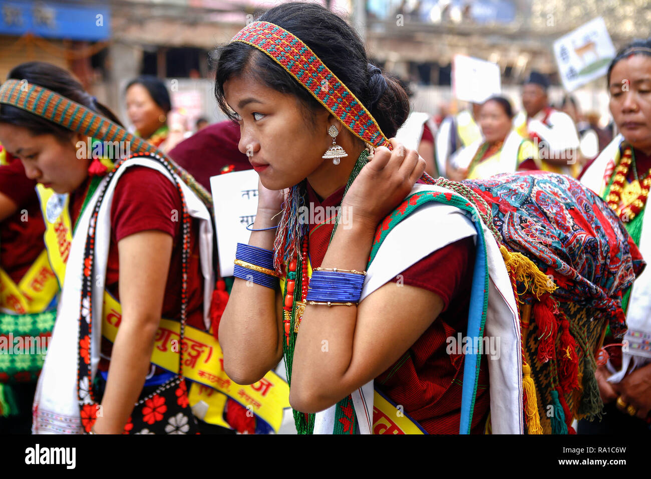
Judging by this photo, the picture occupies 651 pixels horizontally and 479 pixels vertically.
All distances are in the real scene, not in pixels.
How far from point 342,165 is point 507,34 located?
17114 millimetres

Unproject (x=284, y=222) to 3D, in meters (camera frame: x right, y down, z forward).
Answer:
(-0.12, -0.05, 1.52)

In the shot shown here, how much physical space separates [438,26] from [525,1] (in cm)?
597

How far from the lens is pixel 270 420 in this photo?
2.18 metres

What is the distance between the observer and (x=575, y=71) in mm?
5203

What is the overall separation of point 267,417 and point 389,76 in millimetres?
1427

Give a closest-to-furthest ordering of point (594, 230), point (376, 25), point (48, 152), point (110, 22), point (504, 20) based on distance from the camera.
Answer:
point (594, 230)
point (48, 152)
point (110, 22)
point (376, 25)
point (504, 20)

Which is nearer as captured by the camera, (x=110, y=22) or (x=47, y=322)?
(x=47, y=322)

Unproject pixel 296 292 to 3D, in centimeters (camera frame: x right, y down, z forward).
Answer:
(-8, 15, 147)

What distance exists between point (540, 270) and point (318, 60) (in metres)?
0.78

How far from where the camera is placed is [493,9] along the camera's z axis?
62.2 feet

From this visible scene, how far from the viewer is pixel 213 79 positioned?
4.88 feet

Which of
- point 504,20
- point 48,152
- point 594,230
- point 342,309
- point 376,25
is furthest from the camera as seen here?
point 504,20

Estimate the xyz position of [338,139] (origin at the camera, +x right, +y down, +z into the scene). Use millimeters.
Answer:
(33, -256, 1372)

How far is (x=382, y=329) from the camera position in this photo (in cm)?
117

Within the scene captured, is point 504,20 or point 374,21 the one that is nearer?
point 374,21

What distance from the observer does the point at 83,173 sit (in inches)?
84.5

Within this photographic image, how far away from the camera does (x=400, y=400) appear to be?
1362 millimetres

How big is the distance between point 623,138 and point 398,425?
75.5 inches

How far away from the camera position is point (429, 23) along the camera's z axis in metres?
15.5

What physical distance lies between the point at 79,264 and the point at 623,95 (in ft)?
7.78

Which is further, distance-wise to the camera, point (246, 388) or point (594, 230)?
point (246, 388)

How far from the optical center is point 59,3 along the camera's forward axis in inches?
441
